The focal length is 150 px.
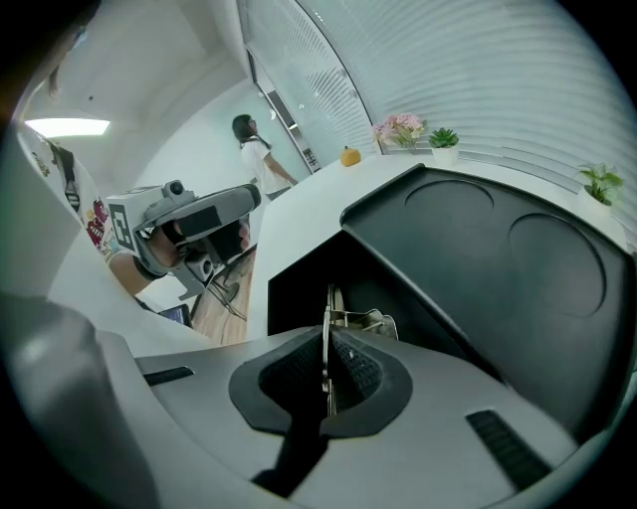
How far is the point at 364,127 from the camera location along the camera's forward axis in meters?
0.541

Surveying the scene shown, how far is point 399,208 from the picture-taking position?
0.447 ft

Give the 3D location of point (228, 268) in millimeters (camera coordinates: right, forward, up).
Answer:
(-1502, 2231, -285)

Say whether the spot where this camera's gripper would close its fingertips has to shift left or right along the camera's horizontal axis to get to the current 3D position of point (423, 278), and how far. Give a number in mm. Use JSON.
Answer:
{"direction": "right", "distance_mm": 71}

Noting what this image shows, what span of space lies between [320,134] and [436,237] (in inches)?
51.01

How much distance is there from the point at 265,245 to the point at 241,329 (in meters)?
1.160

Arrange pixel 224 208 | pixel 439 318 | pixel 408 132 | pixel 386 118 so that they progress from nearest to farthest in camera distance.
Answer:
pixel 439 318 → pixel 224 208 → pixel 408 132 → pixel 386 118

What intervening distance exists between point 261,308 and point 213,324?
69.99 inches

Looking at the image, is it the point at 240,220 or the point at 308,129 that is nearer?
the point at 240,220

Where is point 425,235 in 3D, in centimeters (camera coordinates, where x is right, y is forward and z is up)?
(8.1, 10.3, 1.3)

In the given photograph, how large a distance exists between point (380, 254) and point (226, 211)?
13.4 centimetres

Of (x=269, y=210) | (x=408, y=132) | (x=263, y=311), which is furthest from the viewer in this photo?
(x=269, y=210)

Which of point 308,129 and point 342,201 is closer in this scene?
point 342,201

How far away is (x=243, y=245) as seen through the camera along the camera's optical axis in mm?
174

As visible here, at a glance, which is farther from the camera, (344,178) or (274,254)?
(344,178)

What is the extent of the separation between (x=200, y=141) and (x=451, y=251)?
276.0 centimetres

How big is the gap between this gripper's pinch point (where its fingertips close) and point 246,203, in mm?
115

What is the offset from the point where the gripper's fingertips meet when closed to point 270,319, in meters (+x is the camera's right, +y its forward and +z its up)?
(-0.043, 0.032, -0.015)

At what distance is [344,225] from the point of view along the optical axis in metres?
0.153

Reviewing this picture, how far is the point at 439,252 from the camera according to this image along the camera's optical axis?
0.088m

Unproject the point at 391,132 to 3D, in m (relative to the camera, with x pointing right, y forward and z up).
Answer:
(0.222, 0.373, 0.372)

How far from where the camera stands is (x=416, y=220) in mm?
117

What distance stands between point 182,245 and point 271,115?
2.586 meters

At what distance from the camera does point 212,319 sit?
4.873ft

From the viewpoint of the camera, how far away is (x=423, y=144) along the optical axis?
348 millimetres

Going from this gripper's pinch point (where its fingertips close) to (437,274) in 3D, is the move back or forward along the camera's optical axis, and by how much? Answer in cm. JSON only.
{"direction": "back", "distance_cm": 2.7}

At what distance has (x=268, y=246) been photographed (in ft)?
1.359
